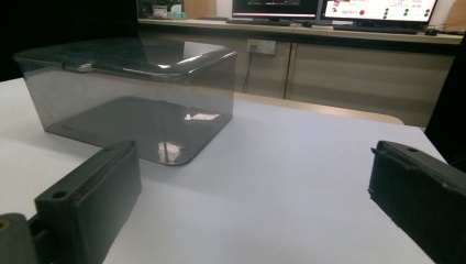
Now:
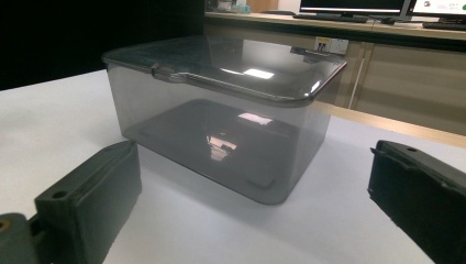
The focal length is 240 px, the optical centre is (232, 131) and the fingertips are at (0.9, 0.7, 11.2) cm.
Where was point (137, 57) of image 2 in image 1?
[49, 54]
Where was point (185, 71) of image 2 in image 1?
[91, 62]
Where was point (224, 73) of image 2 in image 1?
[123, 61]
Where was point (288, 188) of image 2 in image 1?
[192, 152]
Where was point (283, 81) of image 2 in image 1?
[171, 63]
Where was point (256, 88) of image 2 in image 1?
[146, 70]
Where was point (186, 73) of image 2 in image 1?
[91, 64]
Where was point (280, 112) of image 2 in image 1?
[170, 89]
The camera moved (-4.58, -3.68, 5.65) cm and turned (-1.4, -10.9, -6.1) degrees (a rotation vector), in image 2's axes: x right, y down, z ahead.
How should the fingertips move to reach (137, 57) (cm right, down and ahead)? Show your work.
Same point in image 1: (49, 54)
Lens distortion: small, but the shift is too small to rely on once the turn is undone
Depth ≈ 23.5 cm
Right of the camera = (x − centre x) × depth / focal length = (137 − 232) × 23.5 / 240 = -9.3 cm
Down from the camera = (y − centre y) × depth / focal length = (57 − 131) × 23.5 / 240 = -7.2 cm
From the fingertips = (right, down, depth) − fingertips = (-9.3, -7.2, 23.5) − (0.9, 0.7, 11.2) = (-10.2, -7.9, 12.3) cm
Would closing now pinch that exact spot? no
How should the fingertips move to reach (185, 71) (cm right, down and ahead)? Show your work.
Same point in image 1: (91, 62)
Lens distortion: small
Corrected for the turn = (91, 62) rotated by (1.4, 10.9, 6.1) degrees = (153, 50)
Disparity in x = 153 − 185 = -32 px
Pixels from centre = 153 − 232 = -79 px
Depth = (focal length × move right − pixels from centre × move ahead) / disparity = (240 × (-4.58) − (-79) × 5.65) / (-32) = (-1099.2 − (-446.35)) / (-32) = -652.85 / (-32) = 20.4 cm
Right of the camera = (x − centre x) × depth / focal length = (185 − 232) × 20.4 / 240 = -4.0 cm
Down from the camera = (y − centre y) × depth / focal length = (71 − 131) × 20.4 / 240 = -5.1 cm
From the fingertips = (right, down, depth) − fingertips = (-4.0, -5.1, 20.4) − (0.9, 0.7, 11.2) = (-4.9, -5.8, 9.2) cm
Would closing now pinch that exact spot? no
